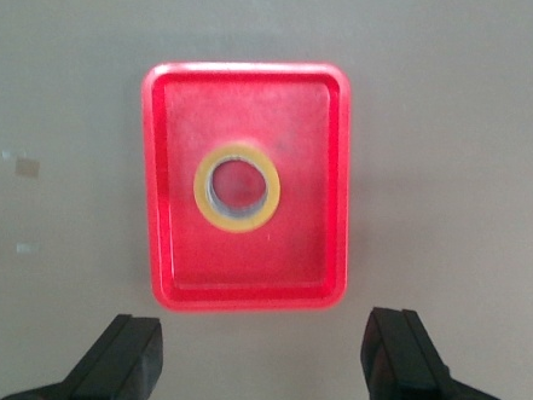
Q1. Which one would leave more free room on a small plate if set down on it, the tape or the red tray located at (x=248, y=138)?
A1. The tape

Q2. The left gripper takes the tape and the right gripper takes the red tray located at (x=248, y=138), both held across their width. Which gripper is closed further, left arm or right arm?
A2. Left arm

